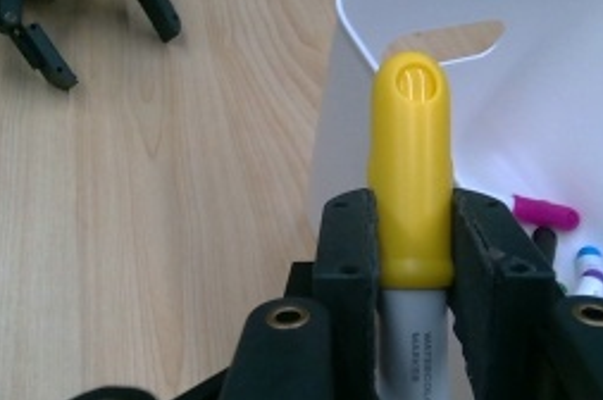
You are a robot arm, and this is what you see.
Q1. How far off is the magenta marker located at (535, 213) from whoever took this picture? Roughly is fine.
A1. 13 inches.

Q2. Could you estimate how far the yellow-capped marker located at (408, 120) is from the camera? Roughly is fine.
A2. 4 inches.

Q3. 1.3 inches of clearance, enough for the yellow-capped marker located at (408, 120)? Yes or no?
A3. Yes.

